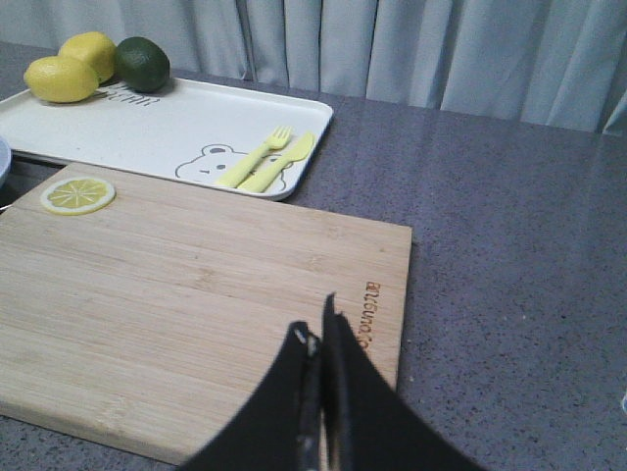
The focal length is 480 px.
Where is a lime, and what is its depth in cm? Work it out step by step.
Pixel: (142, 64)
Edge pixels: (125, 80), (158, 47)
Apparent span = sqrt((158 - 125)^2 + (80 - 47)^2) = 47 px
Physical span: about 6.2 cm
Depth = focal length * physical span / apparent span = 480 * 6.2 / 47 = 63.3 cm
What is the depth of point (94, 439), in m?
0.255
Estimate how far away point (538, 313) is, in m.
0.368
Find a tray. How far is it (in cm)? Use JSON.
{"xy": [188, 131], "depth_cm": 57.9}
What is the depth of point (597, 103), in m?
0.664
